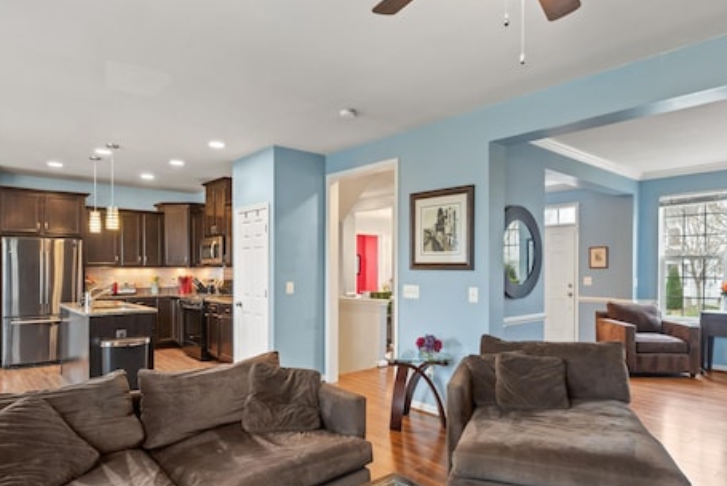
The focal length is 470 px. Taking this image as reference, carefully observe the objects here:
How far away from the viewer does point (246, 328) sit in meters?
5.41

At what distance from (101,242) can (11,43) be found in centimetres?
512

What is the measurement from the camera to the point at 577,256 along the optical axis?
7.05 m

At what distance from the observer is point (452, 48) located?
2.94m

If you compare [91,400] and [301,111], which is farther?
[301,111]

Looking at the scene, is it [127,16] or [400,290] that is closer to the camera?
[127,16]

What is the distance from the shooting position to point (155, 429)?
2.35 m

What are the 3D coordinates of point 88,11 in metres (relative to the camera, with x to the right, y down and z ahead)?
(-1.44, -1.20, 2.55)

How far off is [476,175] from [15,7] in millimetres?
3222

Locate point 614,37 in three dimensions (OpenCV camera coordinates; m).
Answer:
(1.47, -1.19, 2.79)

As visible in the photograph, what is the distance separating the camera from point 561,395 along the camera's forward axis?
2.87m

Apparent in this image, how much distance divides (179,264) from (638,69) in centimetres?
704

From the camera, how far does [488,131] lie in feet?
13.0

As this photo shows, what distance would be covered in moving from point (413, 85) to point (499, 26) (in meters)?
0.94

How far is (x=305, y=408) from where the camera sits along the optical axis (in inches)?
104

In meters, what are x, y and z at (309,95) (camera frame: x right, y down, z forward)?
(-0.42, -1.13, 3.70)

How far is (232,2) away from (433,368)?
3.30m

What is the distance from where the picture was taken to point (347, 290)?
7.86 meters

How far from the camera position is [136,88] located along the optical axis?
359 centimetres

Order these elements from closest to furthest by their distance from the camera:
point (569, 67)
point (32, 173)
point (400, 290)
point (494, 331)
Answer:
point (569, 67) → point (494, 331) → point (400, 290) → point (32, 173)

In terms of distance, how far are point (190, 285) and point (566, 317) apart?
20.6 ft

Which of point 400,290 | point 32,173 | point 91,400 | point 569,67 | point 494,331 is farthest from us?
point 32,173

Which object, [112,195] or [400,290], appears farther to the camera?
[112,195]
